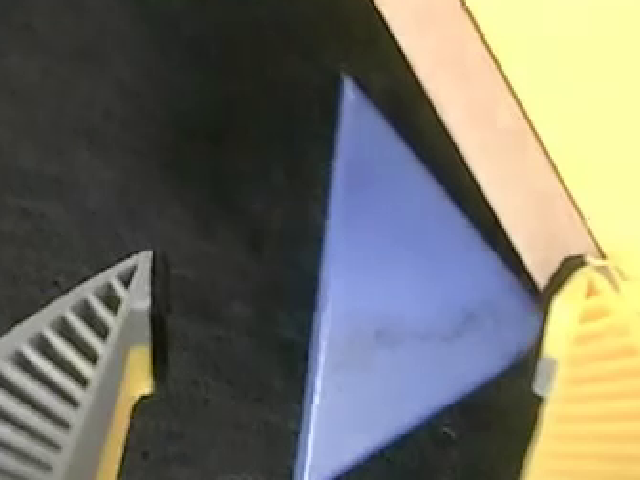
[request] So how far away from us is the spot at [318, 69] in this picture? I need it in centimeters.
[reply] It's 12.6 centimeters away.
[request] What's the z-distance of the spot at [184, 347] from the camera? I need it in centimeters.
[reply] Roughly 14.0 centimeters.
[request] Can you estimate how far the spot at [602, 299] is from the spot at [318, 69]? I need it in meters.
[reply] That's roughly 0.048 meters.
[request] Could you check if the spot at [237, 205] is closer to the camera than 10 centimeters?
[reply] No
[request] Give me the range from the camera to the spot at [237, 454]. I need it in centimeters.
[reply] 14.7 centimeters, roughly.
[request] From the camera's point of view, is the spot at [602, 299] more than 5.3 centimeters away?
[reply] Yes
